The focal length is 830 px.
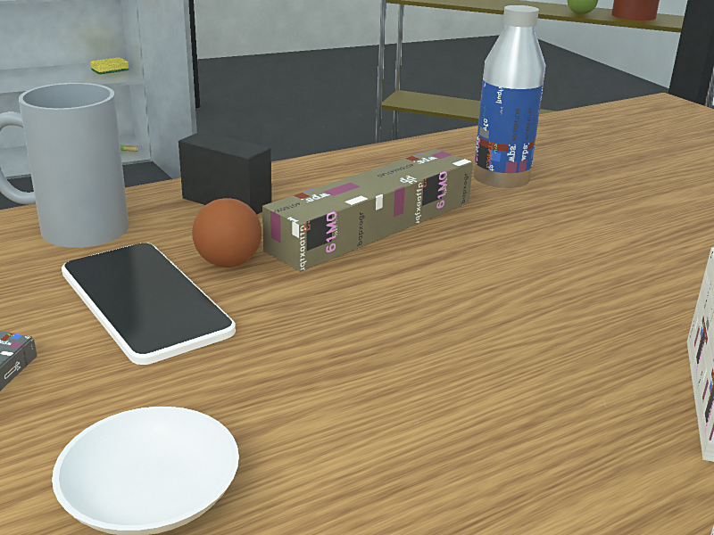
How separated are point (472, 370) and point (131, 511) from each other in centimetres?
22.4

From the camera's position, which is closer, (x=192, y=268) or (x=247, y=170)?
(x=192, y=268)

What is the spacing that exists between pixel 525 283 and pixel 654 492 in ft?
0.73

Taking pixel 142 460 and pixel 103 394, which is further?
pixel 103 394

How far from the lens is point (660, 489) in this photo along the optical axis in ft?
1.42

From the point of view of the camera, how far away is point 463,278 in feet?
2.06

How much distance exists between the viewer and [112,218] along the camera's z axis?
65.9cm

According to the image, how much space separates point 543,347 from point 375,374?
11.7 centimetres

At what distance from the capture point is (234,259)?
2.005 ft

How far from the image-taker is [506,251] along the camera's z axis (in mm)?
669

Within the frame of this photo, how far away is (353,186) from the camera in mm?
675

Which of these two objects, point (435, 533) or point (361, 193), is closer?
point (435, 533)

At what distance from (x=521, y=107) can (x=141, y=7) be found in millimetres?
1870

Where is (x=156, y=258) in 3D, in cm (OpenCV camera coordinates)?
(-15.0, -0.7, 62.5)

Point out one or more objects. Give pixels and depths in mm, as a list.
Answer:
- bottle [510, 102]: 748 mm
- phone [147, 303]: 567 mm
- bowl [145, 470]: 429 mm
- ball [227, 233]: 600 mm

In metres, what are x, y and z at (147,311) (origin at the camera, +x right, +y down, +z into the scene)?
(-0.140, 0.030, 0.557)

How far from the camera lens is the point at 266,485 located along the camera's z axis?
427 mm

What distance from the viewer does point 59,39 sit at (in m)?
2.57
